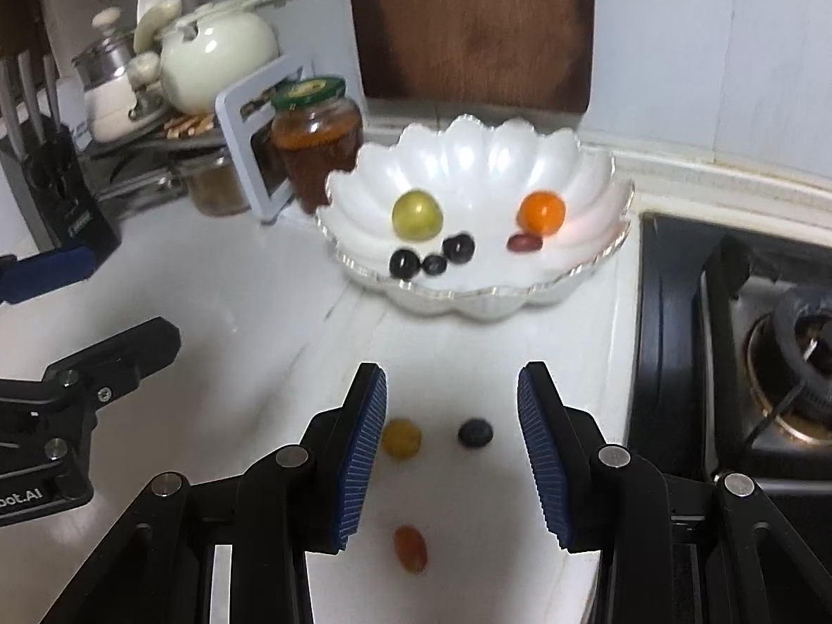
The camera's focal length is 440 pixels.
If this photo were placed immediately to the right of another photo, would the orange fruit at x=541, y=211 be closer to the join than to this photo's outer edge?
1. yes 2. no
2
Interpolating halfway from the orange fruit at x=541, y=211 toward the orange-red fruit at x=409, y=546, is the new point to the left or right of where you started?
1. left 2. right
1
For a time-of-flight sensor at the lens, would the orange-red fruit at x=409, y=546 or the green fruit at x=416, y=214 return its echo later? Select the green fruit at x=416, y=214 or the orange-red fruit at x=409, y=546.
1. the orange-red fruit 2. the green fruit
2
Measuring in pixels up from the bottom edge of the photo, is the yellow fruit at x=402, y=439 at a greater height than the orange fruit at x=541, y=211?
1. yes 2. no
2
